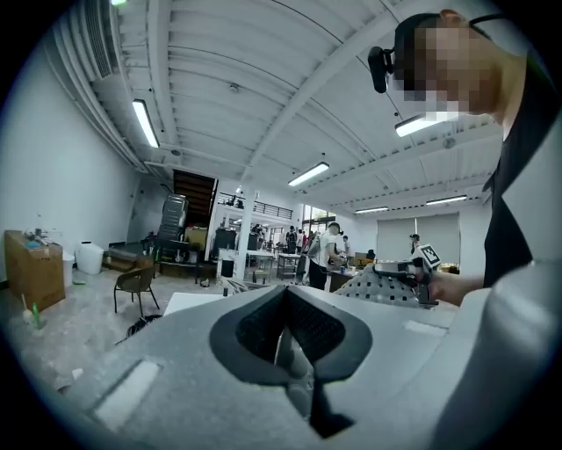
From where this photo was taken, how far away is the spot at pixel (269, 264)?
152.1 inches.
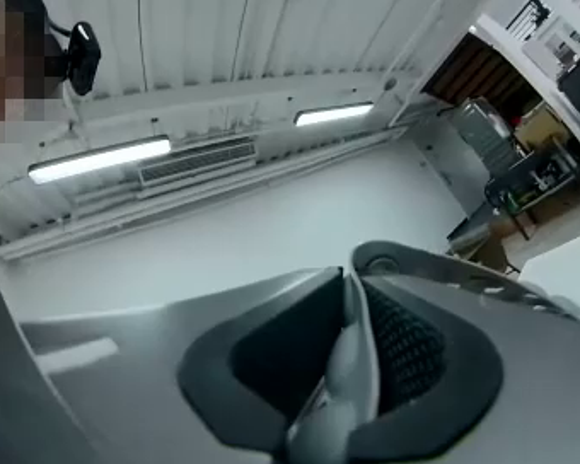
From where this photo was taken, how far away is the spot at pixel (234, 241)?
127.7 inches.
